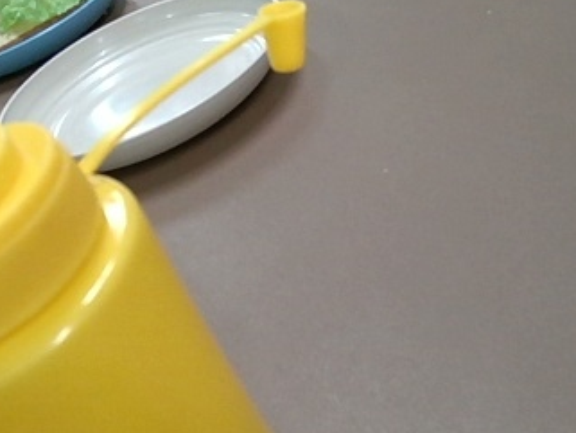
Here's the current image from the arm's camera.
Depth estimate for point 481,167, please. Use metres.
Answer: 0.301 m
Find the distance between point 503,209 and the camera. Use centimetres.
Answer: 27.8 cm
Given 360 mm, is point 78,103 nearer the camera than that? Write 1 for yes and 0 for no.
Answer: 0
